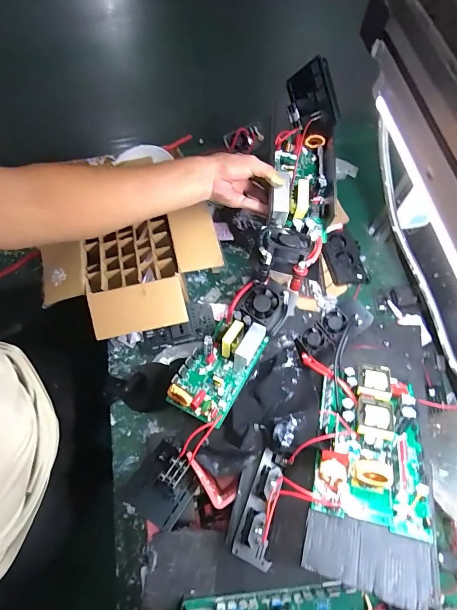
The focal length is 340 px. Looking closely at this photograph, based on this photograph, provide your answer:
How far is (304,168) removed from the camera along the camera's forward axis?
59.1 centimetres

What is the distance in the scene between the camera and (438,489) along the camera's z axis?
1.380 feet

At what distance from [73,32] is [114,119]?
0.275m

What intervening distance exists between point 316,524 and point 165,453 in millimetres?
248

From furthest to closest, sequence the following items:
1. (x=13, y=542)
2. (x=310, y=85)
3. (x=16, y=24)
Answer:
(x=16, y=24), (x=310, y=85), (x=13, y=542)

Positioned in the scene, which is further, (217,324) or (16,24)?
(16,24)

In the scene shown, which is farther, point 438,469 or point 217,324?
point 217,324

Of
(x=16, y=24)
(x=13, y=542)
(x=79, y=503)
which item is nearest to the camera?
(x=13, y=542)

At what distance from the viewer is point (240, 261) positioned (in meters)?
0.700

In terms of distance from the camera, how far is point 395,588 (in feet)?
1.135

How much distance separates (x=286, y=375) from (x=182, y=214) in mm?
318

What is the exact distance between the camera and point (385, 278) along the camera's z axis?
670 mm

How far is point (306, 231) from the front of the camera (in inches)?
20.26

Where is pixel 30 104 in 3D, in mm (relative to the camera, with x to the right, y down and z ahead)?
(-691, -701, 1191)

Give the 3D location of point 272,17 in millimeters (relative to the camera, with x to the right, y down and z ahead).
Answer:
(147, -966, 1144)

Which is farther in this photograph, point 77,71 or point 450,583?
point 77,71

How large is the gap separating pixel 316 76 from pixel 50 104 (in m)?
1.072

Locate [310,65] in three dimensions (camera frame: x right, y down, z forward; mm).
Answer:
(126, -365, 519)

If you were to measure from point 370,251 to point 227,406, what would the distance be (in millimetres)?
438

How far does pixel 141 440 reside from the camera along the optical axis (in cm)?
57.9

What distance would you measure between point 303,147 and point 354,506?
1.785 feet

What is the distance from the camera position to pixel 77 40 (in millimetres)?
1131

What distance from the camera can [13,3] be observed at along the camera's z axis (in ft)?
3.528
